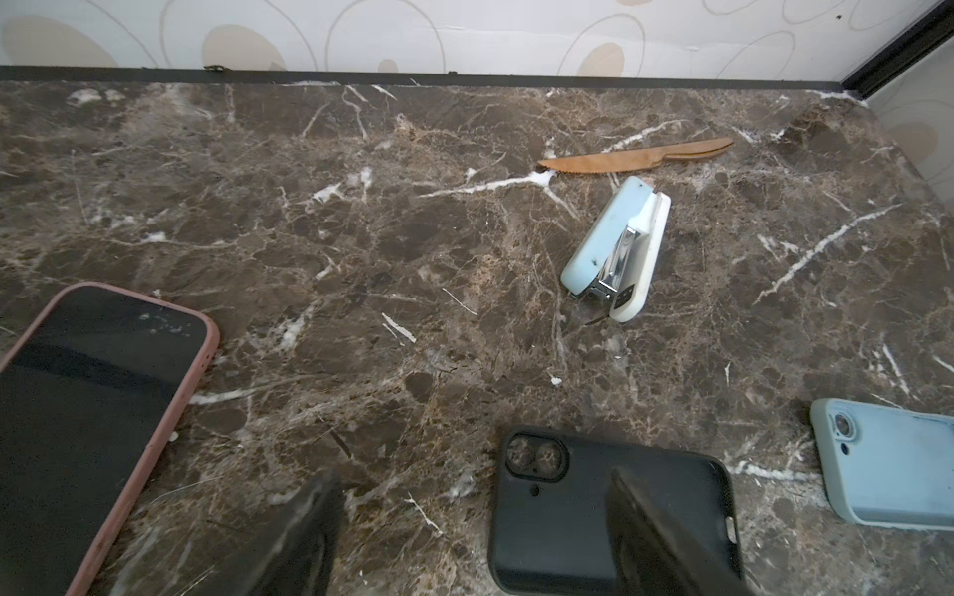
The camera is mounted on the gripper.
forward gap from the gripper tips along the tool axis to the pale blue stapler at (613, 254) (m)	0.155
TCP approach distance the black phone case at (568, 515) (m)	0.052
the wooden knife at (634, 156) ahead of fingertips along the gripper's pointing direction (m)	0.253
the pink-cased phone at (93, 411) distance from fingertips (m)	0.185
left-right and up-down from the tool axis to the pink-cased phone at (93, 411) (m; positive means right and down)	-0.174, 0.026
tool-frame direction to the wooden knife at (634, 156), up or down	up
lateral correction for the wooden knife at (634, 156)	right
